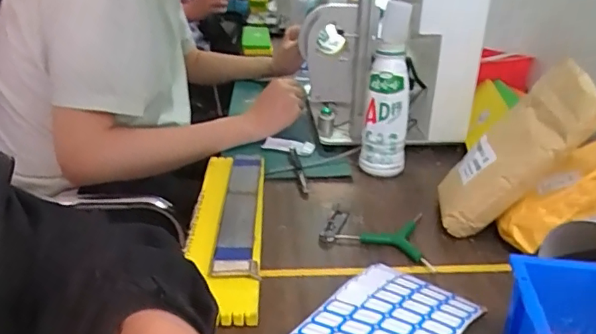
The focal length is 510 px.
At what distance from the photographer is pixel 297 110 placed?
94.2 cm

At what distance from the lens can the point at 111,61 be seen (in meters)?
0.730

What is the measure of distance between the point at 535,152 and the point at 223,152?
1.528 ft

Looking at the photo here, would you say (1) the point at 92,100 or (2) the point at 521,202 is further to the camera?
(1) the point at 92,100

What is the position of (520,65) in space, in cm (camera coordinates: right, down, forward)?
(48.2, -21.9, 111.8)

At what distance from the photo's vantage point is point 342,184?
2.516 feet

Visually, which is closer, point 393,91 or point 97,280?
point 97,280

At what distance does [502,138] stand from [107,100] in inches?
21.33

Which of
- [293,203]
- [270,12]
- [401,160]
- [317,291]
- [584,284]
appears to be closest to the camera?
[584,284]

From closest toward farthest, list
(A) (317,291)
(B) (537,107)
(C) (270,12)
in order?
(A) (317,291) → (B) (537,107) → (C) (270,12)

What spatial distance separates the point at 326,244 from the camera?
2.014ft

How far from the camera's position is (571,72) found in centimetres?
58.3

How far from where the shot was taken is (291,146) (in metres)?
0.883

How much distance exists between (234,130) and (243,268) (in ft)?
1.176

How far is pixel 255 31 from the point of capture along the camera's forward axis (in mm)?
1738

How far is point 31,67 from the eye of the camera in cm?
76.8

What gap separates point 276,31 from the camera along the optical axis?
6.198 ft

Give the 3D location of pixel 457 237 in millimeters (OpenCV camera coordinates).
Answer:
(194, 86, 627)

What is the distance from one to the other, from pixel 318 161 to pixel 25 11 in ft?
1.598

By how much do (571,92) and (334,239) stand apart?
1.028 ft

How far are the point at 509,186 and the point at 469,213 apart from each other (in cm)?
5.4

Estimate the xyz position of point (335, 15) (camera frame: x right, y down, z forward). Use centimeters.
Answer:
(7.6, -30.7, 104.7)

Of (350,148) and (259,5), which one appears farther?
(259,5)
